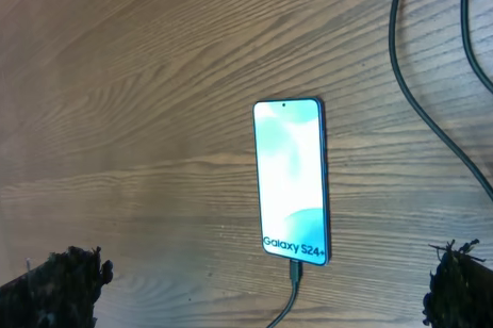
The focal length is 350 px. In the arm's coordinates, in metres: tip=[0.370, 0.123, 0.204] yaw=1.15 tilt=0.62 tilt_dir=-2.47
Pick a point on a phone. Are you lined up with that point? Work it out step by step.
Phone: at (289, 119)
Where the gripper would land if lowered straight down: (417, 151)
Offset right in the picture ≈ -0.114 m
Offset up in the picture ≈ 0.019 m
Picture right, in the arm's axes = (cos(yaw), sin(yaw)) = (cos(1.15), sin(1.15)) = (0.408, 0.913)
Picture up, in the arm's axes = (-sin(yaw), cos(yaw)) = (-0.913, 0.408)
Move = offset right · picture right + offset up · picture up = -0.114 · (0.408, 0.913) + 0.019 · (-0.913, 0.408) = (-0.064, -0.096) m
Goal = tip + move = (0.370, 0.123) + (-0.064, -0.096) = (0.306, 0.027) m
Distance to move = √((-0.064)² + (-0.096)²) = 0.115 m
Lined up (within 0.02 m)? 0.115 ≥ 0.02, so no
